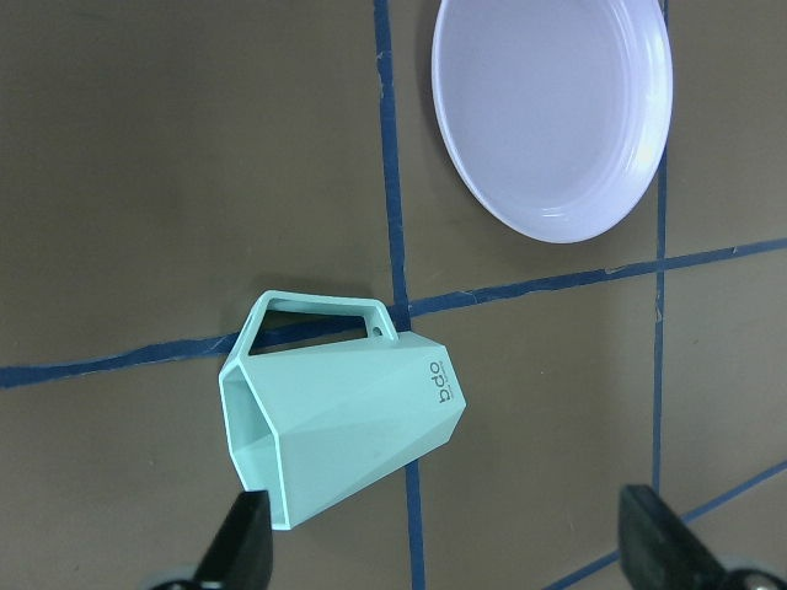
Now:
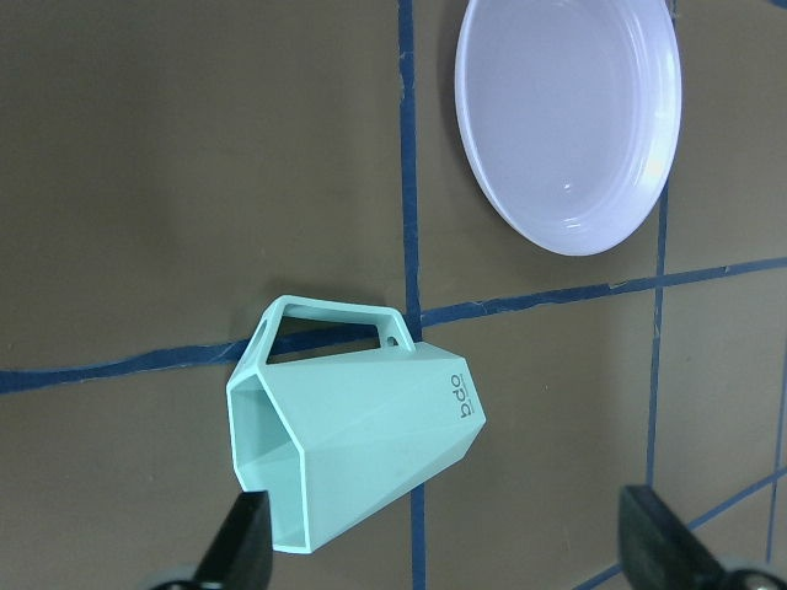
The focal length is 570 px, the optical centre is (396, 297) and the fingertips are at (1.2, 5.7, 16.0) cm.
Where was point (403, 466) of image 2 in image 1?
[381, 449]
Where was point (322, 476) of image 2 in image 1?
[294, 457]
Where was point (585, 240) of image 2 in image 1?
[575, 227]
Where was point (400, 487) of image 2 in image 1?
[379, 468]
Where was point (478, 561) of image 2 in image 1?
[478, 540]
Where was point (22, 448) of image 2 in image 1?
[31, 435]
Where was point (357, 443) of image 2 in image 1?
[329, 426]
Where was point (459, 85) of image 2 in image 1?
[435, 82]
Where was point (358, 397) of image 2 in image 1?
[332, 384]
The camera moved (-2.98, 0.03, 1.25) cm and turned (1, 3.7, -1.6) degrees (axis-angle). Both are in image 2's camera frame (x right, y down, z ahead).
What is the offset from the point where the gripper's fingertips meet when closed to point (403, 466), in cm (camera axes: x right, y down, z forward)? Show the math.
In image 1: (381, 449)
Lens distortion: small
Corrected for the turn = (381, 449) rotated by (-1, -3.7, 1.6) degrees = (339, 459)
Parallax in x = 339 - 403 = -64 px
Pixels from centre = 339 - 396 = -57 px
Depth = (focal length * move right - pixels from centre * move ahead) / parallax = (570 * (-2.98) - (-57) * 1.25) / (-64) = (-1698.6 - (-71.25)) / (-64) = -1627.35 / (-64) = 25.4 cm
Right of the camera = (x - centre x) * depth / focal length = (403 - 396) * 25.4 / 570 = 0.3 cm
Down from the camera = (y - centre y) * depth / focal length = (466 - 297) * 25.4 / 570 = 7.5 cm
From the fingertips = (right, down, depth) - fingertips = (0.3, 7.5, 25.4) - (1.2, 5.7, 16.0) = (-0.9, 1.8, 9.4) cm
If I closed now, would that point be between the fingertips? no
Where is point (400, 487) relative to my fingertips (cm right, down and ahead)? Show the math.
In image 1: (379, 468)
Lens distortion: small
Corrected for the turn = (379, 468) rotated by (-1, -3.7, 1.6) degrees = (337, 479)
Parallax in x = 337 - 400 = -63 px
Pixels from centre = 337 - 396 = -59 px
Depth = (focal length * move right - pixels from centre * move ahead) / parallax = (570 * (-2.98) - (-59) * 1.25) / (-63) = (-1698.6 - (-73.75)) / (-63) = -1624.85 / (-63) = 25.8 cm
Right of the camera = (x - centre x) * depth / focal length = (400 - 396) * 25.8 / 570 = 0.2 cm
Down from the camera = (y - centre y) * depth / focal length = (487 - 297) * 25.8 / 570 = 8.6 cm
From the fingertips = (right, down, depth) - fingertips = (0.2, 8.6, 25.8) - (1.2, 5.7, 16.0) = (-1.0, 2.9, 9.8) cm
If I closed now, would that point be between the fingertips? no
